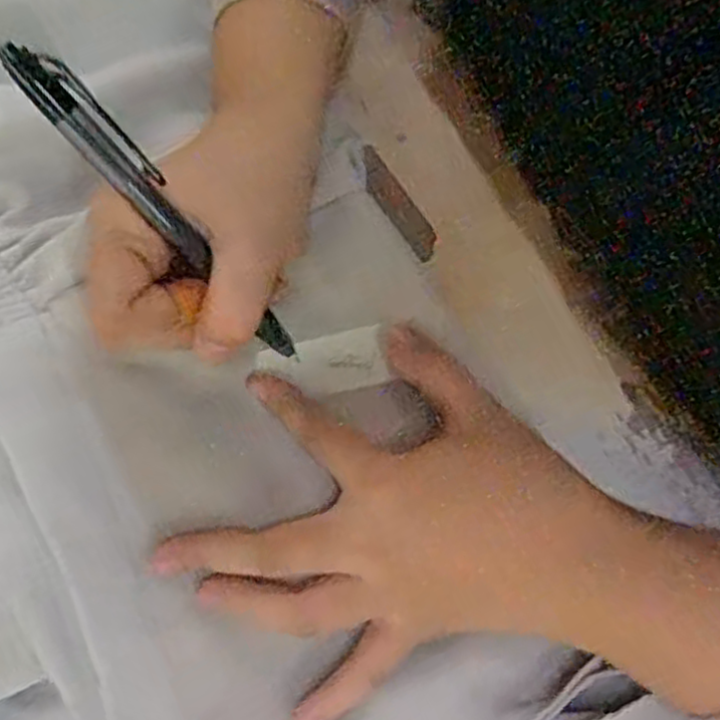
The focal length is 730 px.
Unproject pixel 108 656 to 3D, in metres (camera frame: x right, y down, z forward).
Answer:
(-0.090, 0.107, 0.260)

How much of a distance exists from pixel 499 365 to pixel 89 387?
0.168 meters

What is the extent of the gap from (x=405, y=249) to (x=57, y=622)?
0.201 metres

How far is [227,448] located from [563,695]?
153 millimetres

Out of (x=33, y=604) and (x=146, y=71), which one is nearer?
(x=33, y=604)

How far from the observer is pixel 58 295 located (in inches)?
11.06

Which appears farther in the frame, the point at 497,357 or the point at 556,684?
the point at 497,357

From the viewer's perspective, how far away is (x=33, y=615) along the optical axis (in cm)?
25.9

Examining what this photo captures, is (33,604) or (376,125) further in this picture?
(376,125)

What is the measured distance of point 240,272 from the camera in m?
0.248

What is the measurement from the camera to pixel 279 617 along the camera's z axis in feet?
0.865

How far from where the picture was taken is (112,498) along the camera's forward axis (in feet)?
0.902

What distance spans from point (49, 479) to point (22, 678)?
0.071 m

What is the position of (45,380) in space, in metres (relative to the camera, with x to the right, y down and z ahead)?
(-0.122, 0.008, 0.278)

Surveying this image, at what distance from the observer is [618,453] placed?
29.6 cm

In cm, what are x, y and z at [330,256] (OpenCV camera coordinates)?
(-1.3, -4.4, 31.1)

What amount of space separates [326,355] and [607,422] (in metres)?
0.117

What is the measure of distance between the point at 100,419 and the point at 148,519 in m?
0.043

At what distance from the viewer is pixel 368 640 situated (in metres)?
0.263

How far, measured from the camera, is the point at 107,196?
0.752 ft

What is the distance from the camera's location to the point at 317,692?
262 mm
